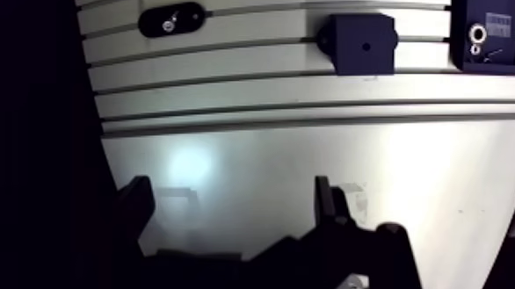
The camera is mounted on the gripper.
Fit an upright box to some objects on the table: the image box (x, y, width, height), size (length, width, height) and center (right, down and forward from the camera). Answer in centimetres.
- black block: [316, 13, 82, 63]; [9.9, 7.5, 7.1]; [12.8, -13.7, 42.0] cm
- black oval plate: [138, 2, 69, 36]; [10.0, 4.4, 2.2]; [-12.8, -18.1, 45.9] cm

